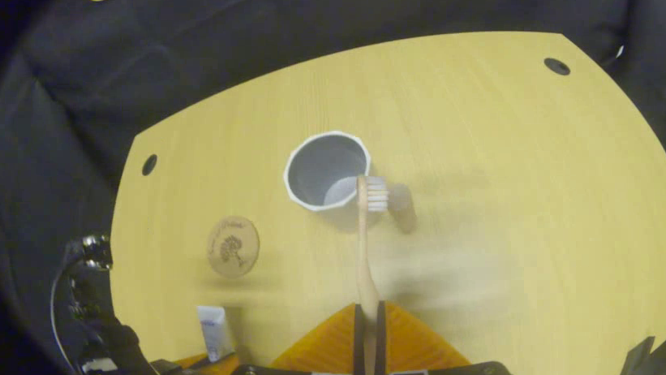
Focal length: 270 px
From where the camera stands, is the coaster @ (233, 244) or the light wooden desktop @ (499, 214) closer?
the light wooden desktop
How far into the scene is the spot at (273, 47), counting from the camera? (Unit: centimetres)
It's 50.0 centimetres away.
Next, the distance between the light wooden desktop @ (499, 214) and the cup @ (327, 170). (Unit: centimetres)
Straight line: 20.8 centimetres.
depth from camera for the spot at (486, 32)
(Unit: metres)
That's 0.402 metres.
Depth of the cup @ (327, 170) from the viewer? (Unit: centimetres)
It's about 29.1 centimetres away.
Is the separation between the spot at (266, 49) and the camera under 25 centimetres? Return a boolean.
False
